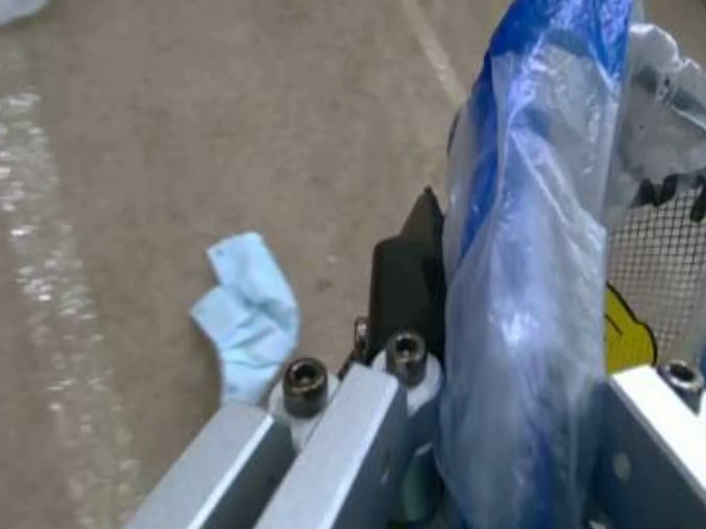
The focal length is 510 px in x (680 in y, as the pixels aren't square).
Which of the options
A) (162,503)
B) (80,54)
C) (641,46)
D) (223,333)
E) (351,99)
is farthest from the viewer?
(351,99)

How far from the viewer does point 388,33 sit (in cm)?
73.3

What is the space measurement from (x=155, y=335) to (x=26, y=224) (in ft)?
0.389

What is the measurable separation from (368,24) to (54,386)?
52.1cm

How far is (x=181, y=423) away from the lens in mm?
415

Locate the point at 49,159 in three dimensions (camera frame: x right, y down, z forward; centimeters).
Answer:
(-25.6, -6.8, 45.7)

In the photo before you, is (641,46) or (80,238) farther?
(80,238)

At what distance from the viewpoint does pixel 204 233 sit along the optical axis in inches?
19.21

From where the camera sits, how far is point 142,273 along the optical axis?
45.0 cm

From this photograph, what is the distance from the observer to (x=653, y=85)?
15.5 cm

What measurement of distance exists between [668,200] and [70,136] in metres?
0.476

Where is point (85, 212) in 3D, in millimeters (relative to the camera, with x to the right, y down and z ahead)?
(-223, -34, 452)

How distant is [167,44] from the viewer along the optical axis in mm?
559

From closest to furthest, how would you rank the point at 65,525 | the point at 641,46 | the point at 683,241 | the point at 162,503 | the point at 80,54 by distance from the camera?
the point at 162,503 < the point at 641,46 < the point at 683,241 < the point at 65,525 < the point at 80,54

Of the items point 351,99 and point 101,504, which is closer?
point 101,504

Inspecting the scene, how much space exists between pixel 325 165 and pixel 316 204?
0.046 metres

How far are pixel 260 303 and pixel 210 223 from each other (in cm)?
8.9

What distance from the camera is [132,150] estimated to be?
1.613ft

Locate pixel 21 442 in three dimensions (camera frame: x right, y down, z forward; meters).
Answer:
(-0.222, 0.090, 0.371)

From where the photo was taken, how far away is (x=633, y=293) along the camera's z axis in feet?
0.622

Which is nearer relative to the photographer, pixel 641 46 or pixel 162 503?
pixel 162 503

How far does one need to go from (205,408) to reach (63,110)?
24.3 cm

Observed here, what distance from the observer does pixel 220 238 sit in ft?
1.615
